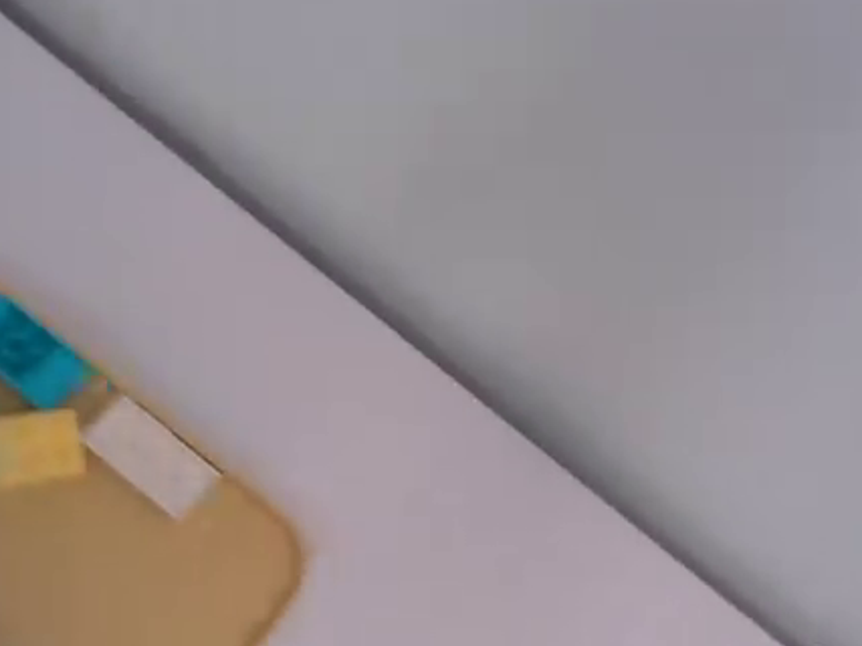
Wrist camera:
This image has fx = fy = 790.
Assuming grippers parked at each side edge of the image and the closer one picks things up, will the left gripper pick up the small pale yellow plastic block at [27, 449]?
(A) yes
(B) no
A
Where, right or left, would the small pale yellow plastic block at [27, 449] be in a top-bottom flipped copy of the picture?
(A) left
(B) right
A
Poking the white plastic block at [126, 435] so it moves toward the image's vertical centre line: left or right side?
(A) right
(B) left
B
